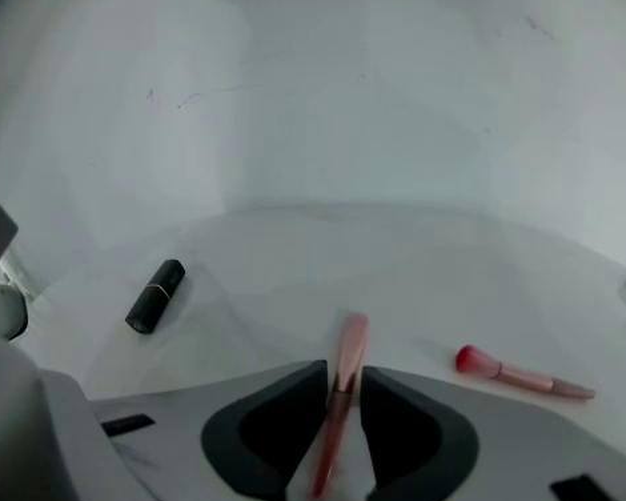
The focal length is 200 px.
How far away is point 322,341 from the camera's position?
0.120 meters

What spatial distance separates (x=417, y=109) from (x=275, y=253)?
9.92 inches

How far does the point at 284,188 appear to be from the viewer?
292 mm

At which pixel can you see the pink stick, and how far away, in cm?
(345, 356), 10.7 cm

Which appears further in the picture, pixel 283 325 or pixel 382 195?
pixel 382 195

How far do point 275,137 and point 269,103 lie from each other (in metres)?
0.047

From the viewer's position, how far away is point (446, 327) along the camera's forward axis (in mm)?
110

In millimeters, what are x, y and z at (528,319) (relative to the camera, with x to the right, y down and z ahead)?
(164, 52, 95)

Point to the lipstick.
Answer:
(155,297)

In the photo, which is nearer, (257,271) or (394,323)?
(394,323)

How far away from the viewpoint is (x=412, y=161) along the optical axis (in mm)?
241

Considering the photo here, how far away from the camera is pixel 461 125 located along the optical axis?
0.661 feet

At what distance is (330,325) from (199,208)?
12.28 inches

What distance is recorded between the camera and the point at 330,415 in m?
0.093

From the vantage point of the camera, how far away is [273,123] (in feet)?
0.824

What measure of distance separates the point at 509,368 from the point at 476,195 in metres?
0.260

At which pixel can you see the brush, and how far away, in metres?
(522,379), 0.064 metres

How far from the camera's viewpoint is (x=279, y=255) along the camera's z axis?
0.667ft

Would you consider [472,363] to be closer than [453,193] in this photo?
Yes

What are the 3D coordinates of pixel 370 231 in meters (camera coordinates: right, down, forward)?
(0.066, -0.023, 0.222)
